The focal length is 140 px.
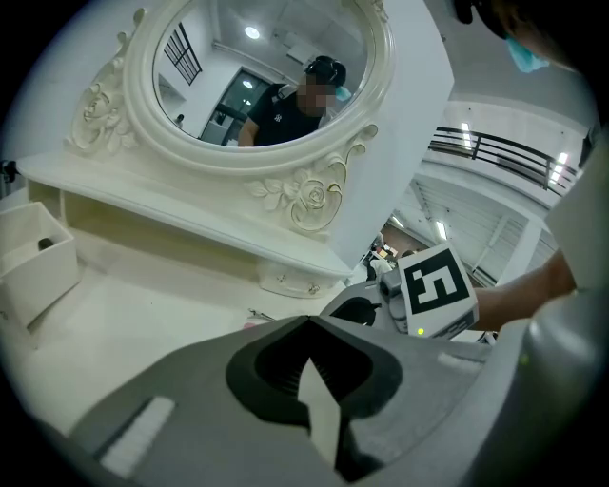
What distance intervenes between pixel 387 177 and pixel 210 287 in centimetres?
56.4

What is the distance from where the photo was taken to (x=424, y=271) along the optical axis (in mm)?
111

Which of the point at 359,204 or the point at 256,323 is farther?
the point at 359,204

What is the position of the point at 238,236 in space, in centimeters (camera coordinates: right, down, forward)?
(-9.2, -1.1, 18.4)

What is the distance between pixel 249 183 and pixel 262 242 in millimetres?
127

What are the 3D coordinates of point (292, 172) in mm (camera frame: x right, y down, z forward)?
(-27, -145, 270)

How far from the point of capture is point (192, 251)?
0.23m

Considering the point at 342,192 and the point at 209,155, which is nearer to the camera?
the point at 209,155

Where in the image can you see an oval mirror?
(258, 77)

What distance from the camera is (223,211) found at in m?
0.23

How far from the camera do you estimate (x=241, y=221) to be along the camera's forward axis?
239mm

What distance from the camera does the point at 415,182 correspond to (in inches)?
97.51

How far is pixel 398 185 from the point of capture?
1.549 ft

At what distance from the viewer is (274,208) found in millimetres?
295

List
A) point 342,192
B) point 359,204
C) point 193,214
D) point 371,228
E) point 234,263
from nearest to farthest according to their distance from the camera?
point 193,214 → point 234,263 → point 342,192 → point 359,204 → point 371,228

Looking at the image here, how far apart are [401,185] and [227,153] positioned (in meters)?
0.58

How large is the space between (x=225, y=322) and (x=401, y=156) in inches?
25.29

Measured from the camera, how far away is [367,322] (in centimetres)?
15.3
